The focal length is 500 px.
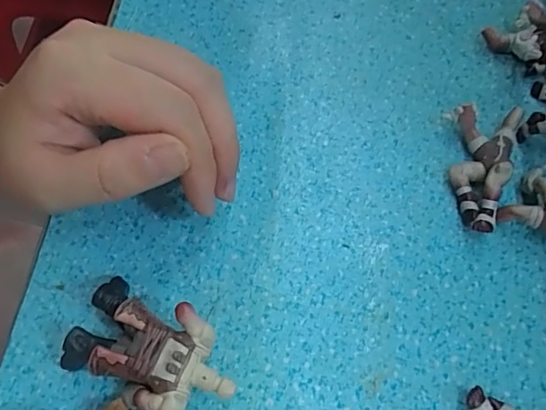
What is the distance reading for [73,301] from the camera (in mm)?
199

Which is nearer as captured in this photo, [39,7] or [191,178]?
[191,178]

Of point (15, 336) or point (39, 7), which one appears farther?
point (39, 7)

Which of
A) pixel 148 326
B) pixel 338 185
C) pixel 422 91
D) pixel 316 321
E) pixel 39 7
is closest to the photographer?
pixel 148 326

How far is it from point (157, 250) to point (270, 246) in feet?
0.157

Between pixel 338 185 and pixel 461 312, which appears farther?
pixel 338 185

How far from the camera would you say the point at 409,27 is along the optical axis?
275 millimetres

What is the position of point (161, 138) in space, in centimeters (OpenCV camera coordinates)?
(-3.7, -2.2, 16.8)

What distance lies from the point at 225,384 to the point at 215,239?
0.212 feet

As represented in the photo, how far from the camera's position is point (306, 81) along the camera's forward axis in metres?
0.256

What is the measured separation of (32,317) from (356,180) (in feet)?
0.485

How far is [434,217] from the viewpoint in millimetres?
221

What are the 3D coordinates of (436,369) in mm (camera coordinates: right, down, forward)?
(61, 62, 190)

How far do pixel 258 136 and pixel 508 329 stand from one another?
0.134 meters

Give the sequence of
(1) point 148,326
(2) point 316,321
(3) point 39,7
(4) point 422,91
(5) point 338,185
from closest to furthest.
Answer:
(1) point 148,326 < (2) point 316,321 < (5) point 338,185 < (4) point 422,91 < (3) point 39,7

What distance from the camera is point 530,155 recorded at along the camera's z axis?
0.238m

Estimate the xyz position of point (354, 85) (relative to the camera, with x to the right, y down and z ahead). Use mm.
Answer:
(41, -60, 256)

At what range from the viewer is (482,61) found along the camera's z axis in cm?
26.5

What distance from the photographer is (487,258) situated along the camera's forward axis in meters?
0.213

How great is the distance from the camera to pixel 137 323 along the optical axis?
17.4 centimetres

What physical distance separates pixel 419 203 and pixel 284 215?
0.196 feet

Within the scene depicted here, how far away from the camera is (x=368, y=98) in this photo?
252 millimetres

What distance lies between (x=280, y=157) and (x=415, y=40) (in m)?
0.104
